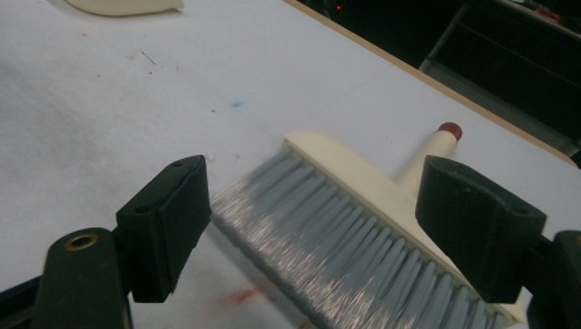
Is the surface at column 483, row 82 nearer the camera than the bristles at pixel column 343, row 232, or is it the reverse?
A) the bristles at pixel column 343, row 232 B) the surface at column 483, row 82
A)
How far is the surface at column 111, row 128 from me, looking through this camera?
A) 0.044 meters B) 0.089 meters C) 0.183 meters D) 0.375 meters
C)
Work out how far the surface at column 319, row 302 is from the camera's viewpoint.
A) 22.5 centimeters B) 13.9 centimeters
B)
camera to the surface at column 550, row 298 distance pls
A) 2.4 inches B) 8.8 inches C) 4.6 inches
A)
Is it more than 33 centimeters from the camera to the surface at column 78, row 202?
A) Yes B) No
B)
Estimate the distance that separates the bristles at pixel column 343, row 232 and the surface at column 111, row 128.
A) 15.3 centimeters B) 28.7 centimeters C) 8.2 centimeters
A)
